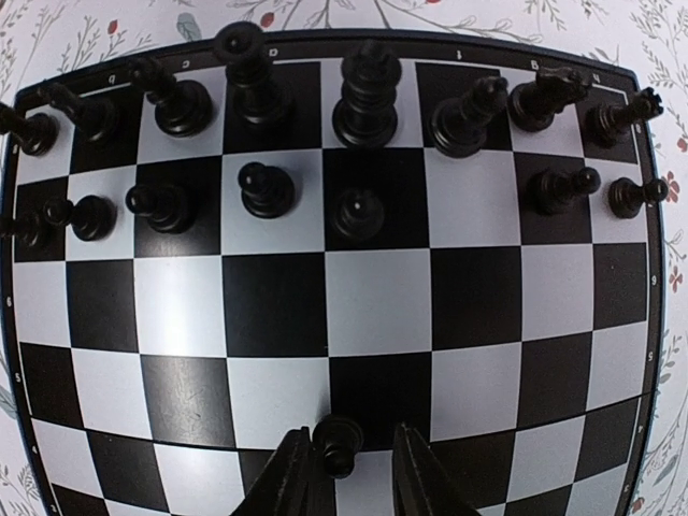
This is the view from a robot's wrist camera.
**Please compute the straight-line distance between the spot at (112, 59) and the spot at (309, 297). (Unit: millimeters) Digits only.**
119

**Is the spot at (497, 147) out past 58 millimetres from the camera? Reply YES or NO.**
YES

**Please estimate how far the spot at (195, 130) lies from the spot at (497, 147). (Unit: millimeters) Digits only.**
99

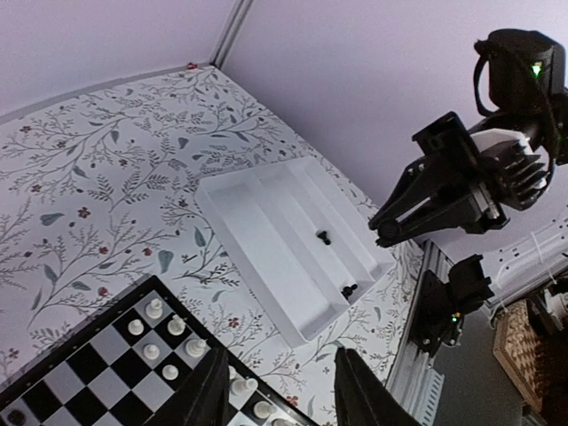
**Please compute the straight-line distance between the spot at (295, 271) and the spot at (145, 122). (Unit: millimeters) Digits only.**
358

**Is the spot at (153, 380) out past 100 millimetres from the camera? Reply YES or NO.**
YES

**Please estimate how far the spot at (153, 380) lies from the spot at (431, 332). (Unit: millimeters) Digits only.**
469

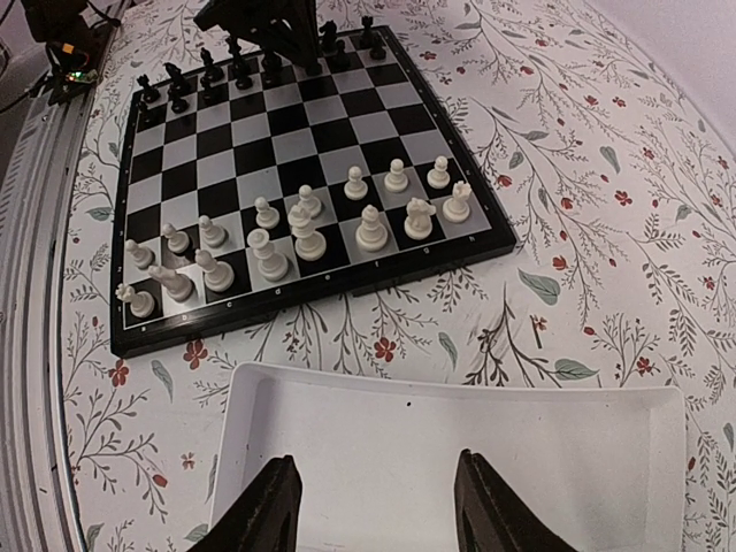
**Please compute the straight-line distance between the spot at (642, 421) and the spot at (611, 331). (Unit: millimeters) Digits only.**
66

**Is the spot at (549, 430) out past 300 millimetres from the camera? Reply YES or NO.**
NO

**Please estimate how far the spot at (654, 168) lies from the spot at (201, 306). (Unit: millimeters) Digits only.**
400

